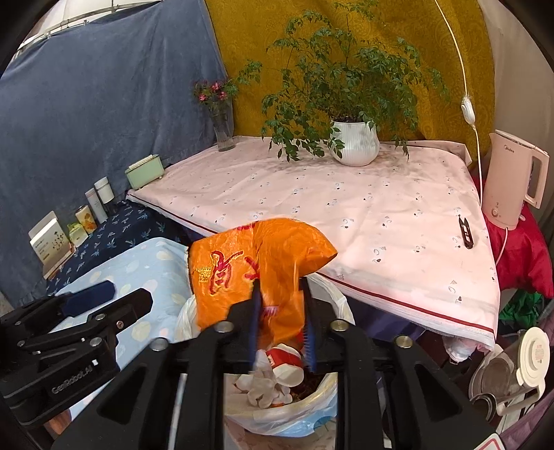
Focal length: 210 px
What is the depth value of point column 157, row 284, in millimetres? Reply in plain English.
Relative to the camera, point column 157, row 284 sits at a depth of 379 mm.
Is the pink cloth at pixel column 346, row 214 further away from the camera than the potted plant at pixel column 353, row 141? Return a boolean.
false
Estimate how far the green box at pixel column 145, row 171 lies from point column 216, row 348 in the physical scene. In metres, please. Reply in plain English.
The estimated distance from the green box at pixel column 145, row 171 to point column 216, row 348 is 1.045 m.
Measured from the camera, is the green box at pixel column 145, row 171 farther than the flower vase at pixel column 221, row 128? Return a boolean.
false
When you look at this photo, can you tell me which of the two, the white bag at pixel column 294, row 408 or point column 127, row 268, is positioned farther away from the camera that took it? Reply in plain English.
Of the white bag at pixel column 294, row 408 and point column 127, row 268, the camera is farther from point column 127, row 268.
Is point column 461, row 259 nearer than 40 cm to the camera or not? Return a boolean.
true
